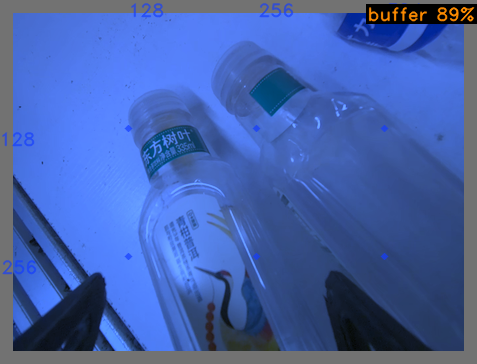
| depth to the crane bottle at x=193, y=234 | 9.5 centimetres. |
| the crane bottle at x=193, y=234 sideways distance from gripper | Left 0.8 centimetres. |
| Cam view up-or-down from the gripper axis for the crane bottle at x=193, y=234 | Up. |
